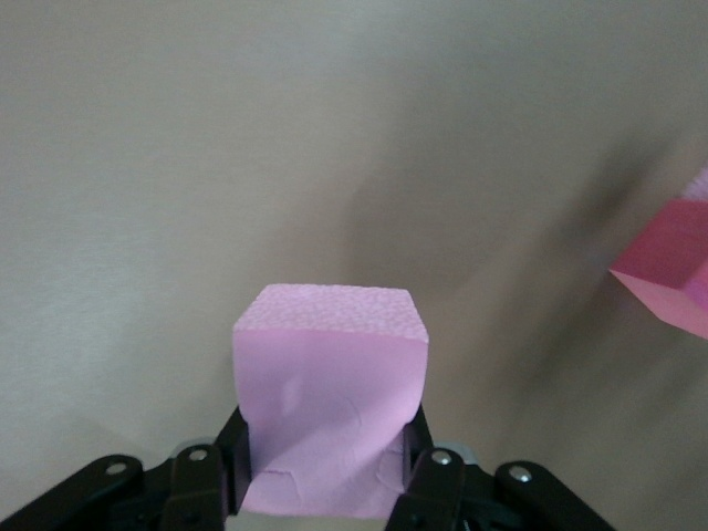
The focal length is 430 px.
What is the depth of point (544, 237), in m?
0.27
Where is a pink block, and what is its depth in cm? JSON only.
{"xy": [662, 266], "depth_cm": 24.9}
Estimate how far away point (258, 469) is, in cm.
13.8
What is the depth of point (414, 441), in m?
0.13
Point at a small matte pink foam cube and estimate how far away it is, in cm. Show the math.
Pixel: (330, 358)
Edges: (239, 398), (418, 403)
Size in the image = sqrt((418 - 239)^2 + (403 - 398)^2) = 179 px
Actual size: about 5.6 cm
Distance from the camera = focal length * actual size / size in the image = 430 * 5.6 / 179 = 13.5 cm
